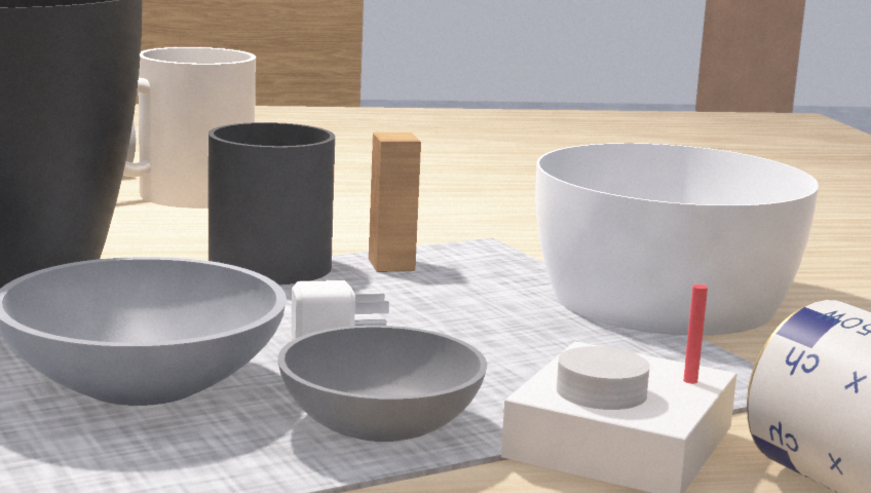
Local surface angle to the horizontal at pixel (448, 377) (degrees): 55°
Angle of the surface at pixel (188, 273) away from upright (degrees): 16°
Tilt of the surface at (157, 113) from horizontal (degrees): 90°
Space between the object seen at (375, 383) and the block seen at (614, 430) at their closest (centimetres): 1.5 cm
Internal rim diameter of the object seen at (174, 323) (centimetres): 12.3 cm
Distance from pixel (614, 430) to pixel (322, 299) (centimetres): 19.1 cm
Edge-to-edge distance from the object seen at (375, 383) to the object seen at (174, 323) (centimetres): 0.9 cm
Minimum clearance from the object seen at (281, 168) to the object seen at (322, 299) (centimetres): 8.9 cm
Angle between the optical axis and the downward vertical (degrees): 74°
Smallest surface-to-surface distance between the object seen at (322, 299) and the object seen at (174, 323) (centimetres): 2.2 cm
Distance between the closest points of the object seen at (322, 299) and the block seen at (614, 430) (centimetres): 10.5 cm
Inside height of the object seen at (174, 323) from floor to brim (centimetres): 3.8 cm
